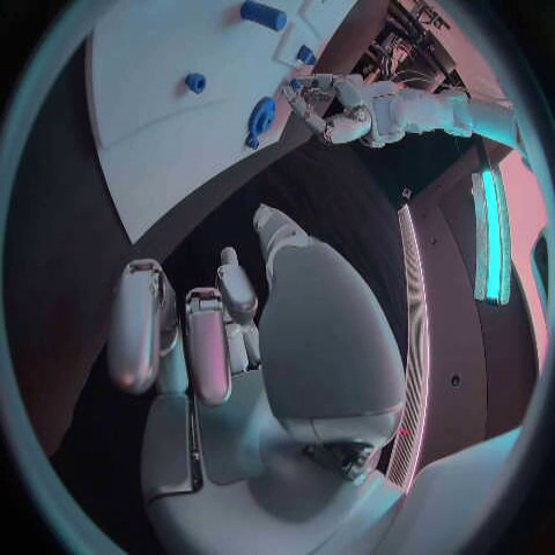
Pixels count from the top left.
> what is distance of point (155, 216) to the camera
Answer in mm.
Roughly 162 mm from the viewpoint.
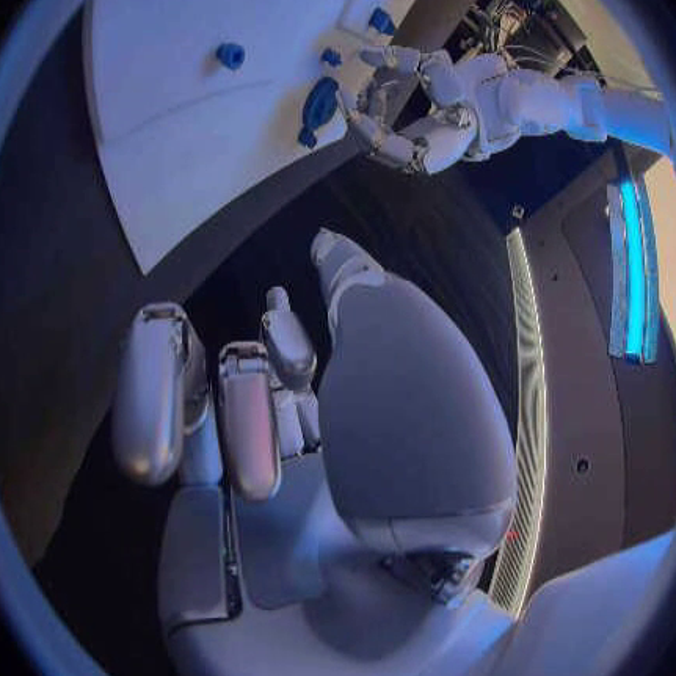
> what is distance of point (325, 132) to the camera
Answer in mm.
Roughly 276 mm from the viewpoint.
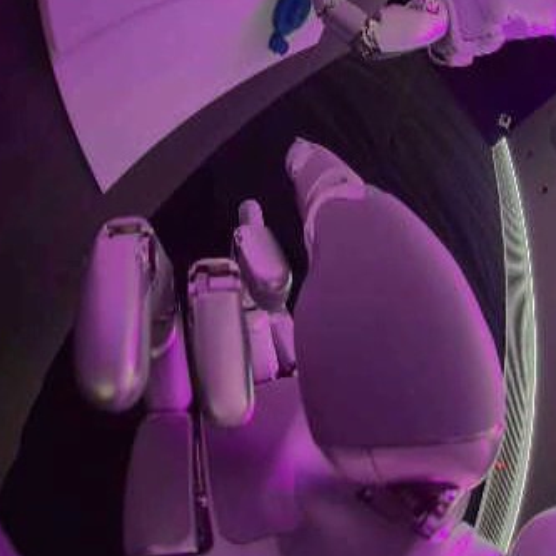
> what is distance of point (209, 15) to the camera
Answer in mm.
Roughly 123 mm from the viewpoint.
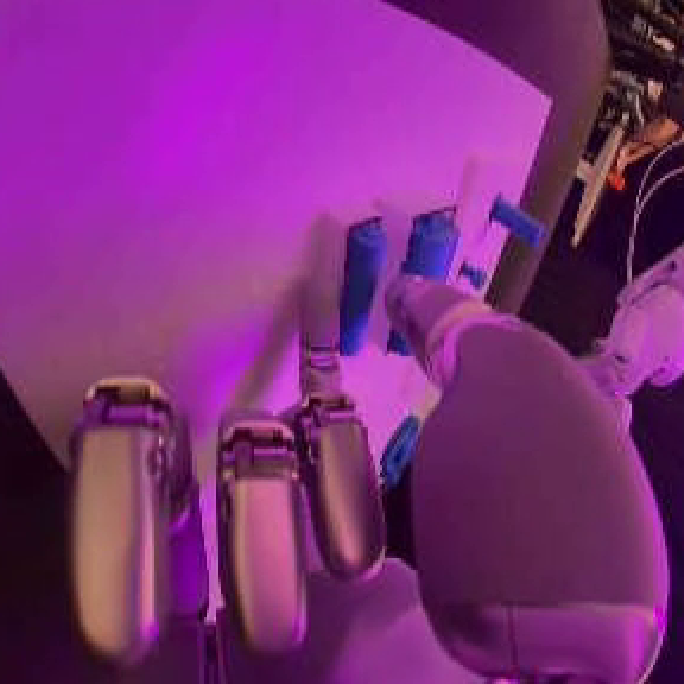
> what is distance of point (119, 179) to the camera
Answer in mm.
Roughly 65 mm from the viewpoint.
